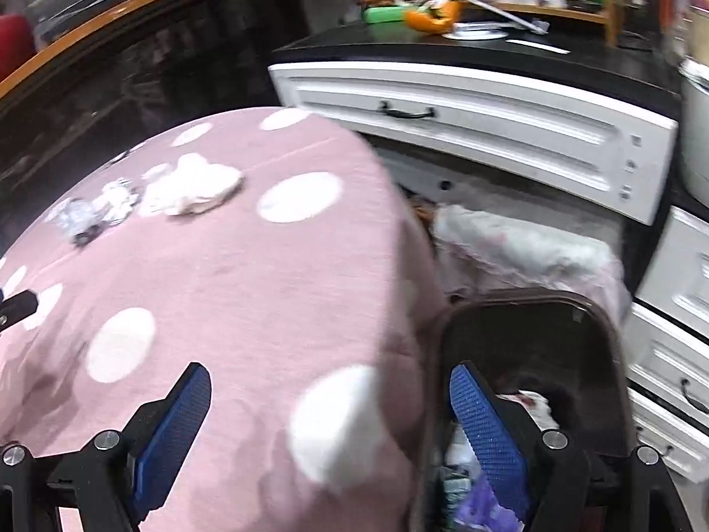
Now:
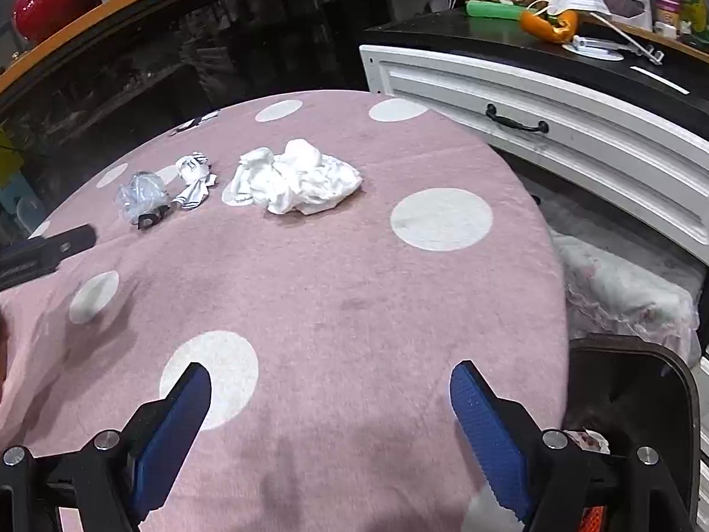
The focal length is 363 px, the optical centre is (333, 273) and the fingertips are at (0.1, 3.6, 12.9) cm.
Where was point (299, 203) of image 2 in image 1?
[190, 204]
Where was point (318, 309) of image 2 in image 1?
[198, 279]
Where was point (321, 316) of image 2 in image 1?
[199, 284]
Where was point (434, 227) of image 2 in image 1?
[292, 204]
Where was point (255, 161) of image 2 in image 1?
[157, 175]
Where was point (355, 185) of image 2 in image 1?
[235, 184]
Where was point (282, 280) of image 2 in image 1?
[175, 263]
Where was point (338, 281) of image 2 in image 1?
[215, 257]
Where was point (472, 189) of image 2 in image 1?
[330, 170]
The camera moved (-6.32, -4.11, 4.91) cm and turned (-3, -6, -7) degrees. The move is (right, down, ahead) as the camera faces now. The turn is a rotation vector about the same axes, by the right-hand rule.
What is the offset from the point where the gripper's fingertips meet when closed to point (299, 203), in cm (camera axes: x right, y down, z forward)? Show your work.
Match in image 1: (190, 204)
Lens distortion: too large to triangulate
Estimated depth ≈ 27.1 cm
Right of the camera = (x - centre x) · depth / focal length = (299 - 333) · 27.1 / 363 = -2.5 cm
Down from the camera = (y - centre y) · depth / focal length = (203 - 273) · 27.1 / 363 = -5.2 cm
Offset = (right, down, depth) - fingertips = (-2.5, -5.2, 27.1) - (0.1, 3.6, 12.9) = (-2.6, -8.8, 14.2) cm
Between the fingers? no
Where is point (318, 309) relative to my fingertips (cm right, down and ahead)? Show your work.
Match in image 1: (198, 279)
Lens distortion: too large to triangulate
Estimated depth ≈ 21.5 cm
Right of the camera = (x - centre x) · depth / focal length = (318 - 333) · 21.5 / 363 = -0.9 cm
Down from the camera = (y - centre y) · depth / focal length = (309 - 273) · 21.5 / 363 = 2.1 cm
Offset = (right, down, depth) - fingertips = (-0.9, 2.1, 21.5) - (0.1, 3.6, 12.9) = (-1.0, -1.5, 8.6) cm
Between the fingers? no
